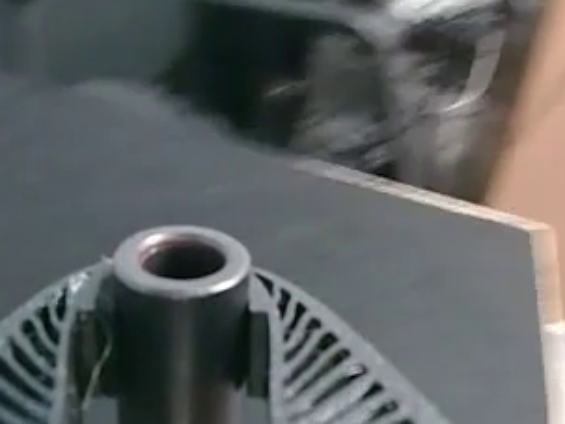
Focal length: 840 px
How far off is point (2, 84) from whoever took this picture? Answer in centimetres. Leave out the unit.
48.0
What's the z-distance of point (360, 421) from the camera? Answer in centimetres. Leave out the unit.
9.6
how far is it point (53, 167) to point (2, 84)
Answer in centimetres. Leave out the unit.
8.9
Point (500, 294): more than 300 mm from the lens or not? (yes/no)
yes
